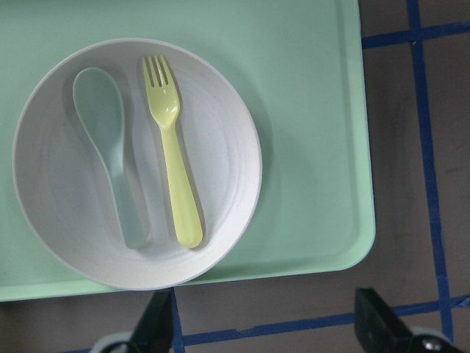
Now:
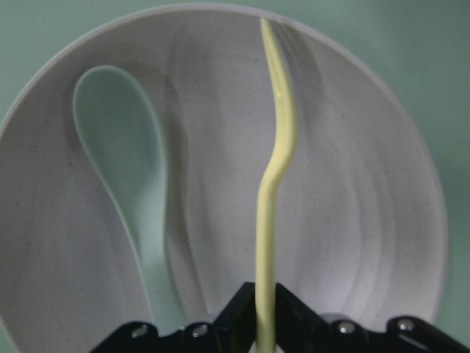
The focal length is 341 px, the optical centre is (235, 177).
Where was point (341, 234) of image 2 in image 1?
[218, 163]
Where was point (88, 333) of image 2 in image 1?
[74, 223]
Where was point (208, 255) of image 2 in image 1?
[145, 177]
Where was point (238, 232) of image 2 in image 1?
[162, 163]
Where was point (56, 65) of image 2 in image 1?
[59, 68]
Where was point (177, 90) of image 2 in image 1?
[125, 83]
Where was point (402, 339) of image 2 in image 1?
on the gripper
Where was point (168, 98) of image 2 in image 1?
[120, 87]
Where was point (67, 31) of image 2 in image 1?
[62, 49]
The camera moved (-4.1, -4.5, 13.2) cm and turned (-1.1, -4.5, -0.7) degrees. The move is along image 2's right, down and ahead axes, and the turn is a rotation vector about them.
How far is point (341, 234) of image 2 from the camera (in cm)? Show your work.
Match in image 1: (218, 163)
Lens distortion: small
With the camera's turn undone = (218, 163) rotated by (1.1, 4.5, 0.7) degrees = (245, 156)
Disparity in x = 245 - 341 = -96 px
Pixels from centre = 245 - 235 = 10 px
Depth = (focal length * move right - pixels from centre * move ahead) / disparity = (341 * (-4.1) - 10 * 13.2) / (-96) = (-1398.1 - 132) / (-96) = -1530.1 / (-96) = 15.9 cm
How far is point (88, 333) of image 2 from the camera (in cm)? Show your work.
Match in image 1: (74, 223)
Lens distortion: small
With the camera's turn undone = (74, 223) rotated by (1.1, 4.5, 0.7) degrees = (105, 213)
Disparity in y = 213 - 333 = -120 px
Pixels from centre = 213 - 177 = 36 px
Depth = (focal length * move down - pixels from centre * move ahead) / disparity = (341 * (-4.5) - 36 * 13.2) / (-120) = (-1534.5 - 475.2) / (-120) = -2009.7 / (-120) = 16.7 cm
